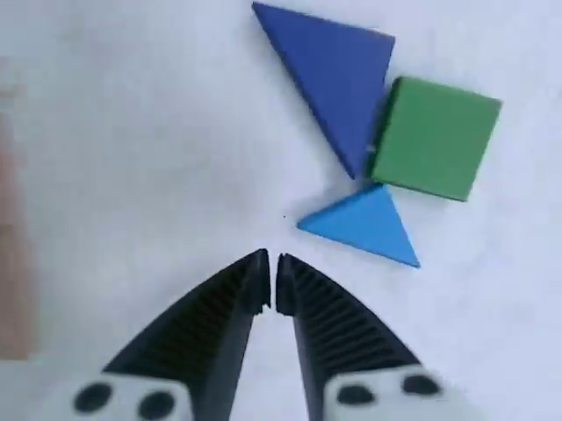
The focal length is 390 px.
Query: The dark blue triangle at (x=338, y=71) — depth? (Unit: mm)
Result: 132 millimetres
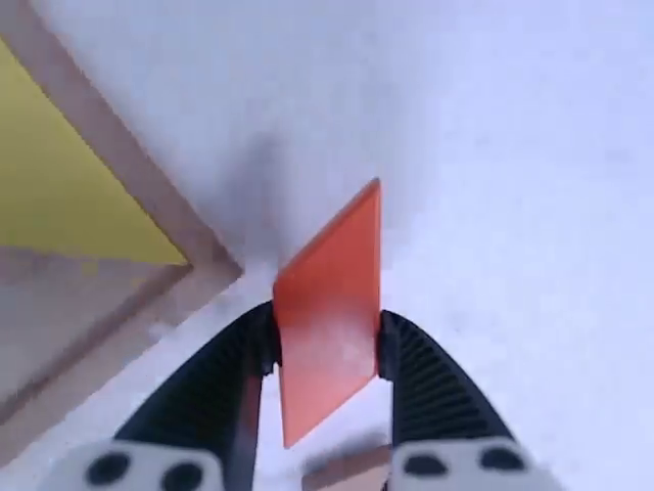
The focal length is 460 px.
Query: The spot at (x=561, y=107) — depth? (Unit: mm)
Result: 136 millimetres
